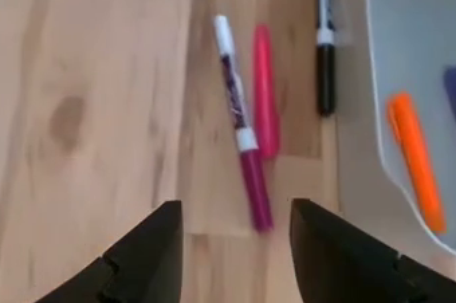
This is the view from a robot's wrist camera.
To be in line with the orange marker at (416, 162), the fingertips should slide 12 cm to the right.
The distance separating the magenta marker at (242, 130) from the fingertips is 15 cm.
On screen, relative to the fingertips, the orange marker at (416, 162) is higher.
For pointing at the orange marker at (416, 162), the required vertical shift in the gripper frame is down.
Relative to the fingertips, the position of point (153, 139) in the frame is higher.
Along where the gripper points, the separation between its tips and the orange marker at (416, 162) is 15 cm.
